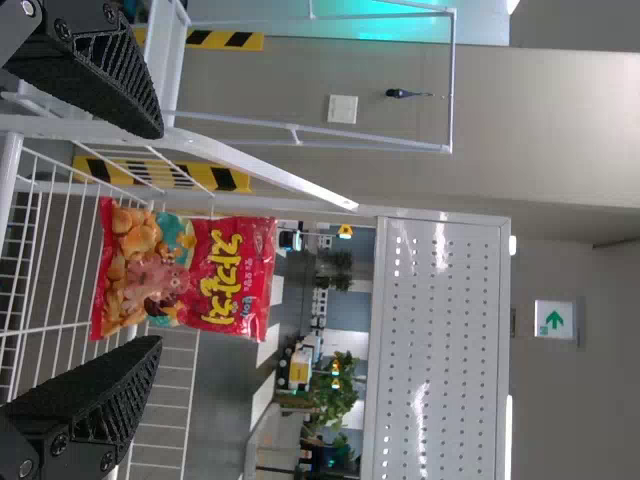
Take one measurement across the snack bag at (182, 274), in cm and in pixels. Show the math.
Physical span: about 21.8 cm
Edges: (100, 268), (271, 281)
Span in pixels = sqrt((271 - 100)^2 + (281 - 268)^2) = 171 px
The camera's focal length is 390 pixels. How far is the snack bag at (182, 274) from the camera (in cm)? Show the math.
Distance from the camera = focal length * physical span / span in pixels = 390 * 21.8 / 171 = 49.7 cm
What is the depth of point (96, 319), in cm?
47.2
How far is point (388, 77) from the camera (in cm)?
167.5
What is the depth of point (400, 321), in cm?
54.9
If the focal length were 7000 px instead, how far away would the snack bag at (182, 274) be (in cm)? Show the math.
Distance from the camera = focal length * physical span / span in pixels = 7000 * 21.8 / 171 = 892.4 cm
